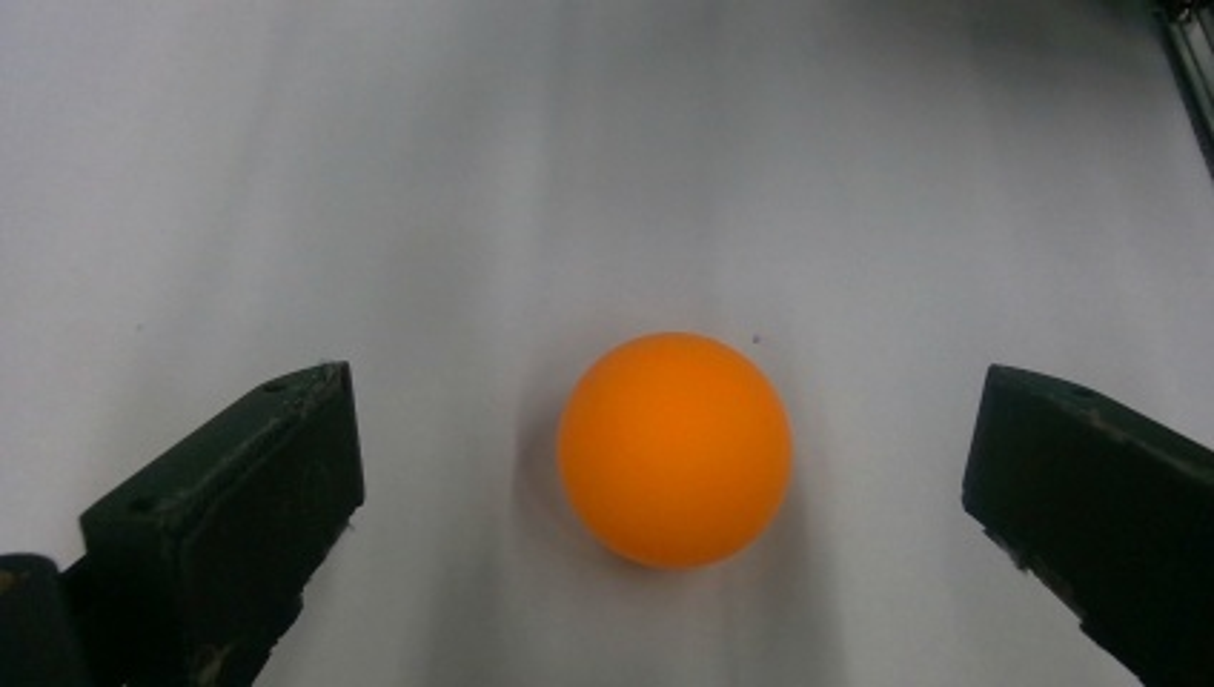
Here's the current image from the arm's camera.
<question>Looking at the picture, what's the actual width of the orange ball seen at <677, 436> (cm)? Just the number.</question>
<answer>3.9</answer>
